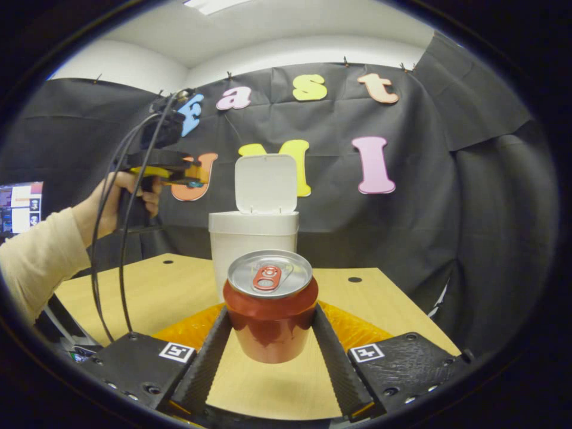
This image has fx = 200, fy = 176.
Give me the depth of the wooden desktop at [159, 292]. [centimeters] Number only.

49.0

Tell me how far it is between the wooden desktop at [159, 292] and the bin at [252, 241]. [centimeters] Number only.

44.1

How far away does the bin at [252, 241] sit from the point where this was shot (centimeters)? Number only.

39.1

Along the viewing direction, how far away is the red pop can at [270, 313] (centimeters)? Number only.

9.6

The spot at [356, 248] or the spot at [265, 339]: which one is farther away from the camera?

spot at [356, 248]

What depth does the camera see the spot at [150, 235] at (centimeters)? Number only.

98.6

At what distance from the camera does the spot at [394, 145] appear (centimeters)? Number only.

71.4

